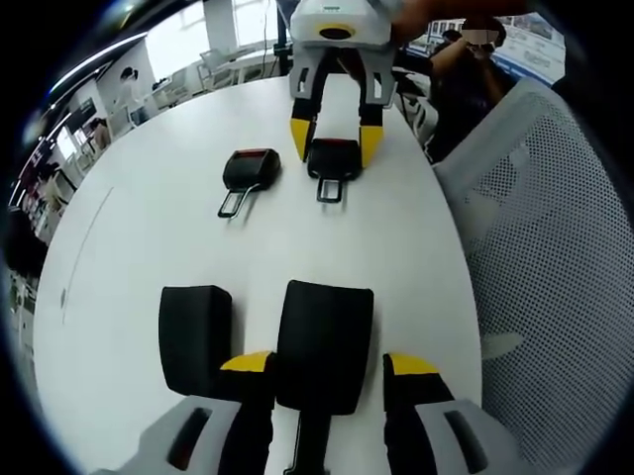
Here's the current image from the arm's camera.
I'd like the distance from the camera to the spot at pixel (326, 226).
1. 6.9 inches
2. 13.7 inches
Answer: 1
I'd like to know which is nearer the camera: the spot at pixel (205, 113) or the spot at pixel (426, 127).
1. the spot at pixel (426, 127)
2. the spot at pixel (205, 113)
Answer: 2
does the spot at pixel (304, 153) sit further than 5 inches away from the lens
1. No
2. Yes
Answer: 2
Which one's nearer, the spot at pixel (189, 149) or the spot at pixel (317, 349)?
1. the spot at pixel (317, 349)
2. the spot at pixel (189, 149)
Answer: 1
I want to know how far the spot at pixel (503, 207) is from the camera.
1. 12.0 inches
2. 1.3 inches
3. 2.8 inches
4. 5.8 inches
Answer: 4
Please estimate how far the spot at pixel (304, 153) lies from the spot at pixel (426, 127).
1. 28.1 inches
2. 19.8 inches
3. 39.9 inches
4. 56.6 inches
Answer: 1
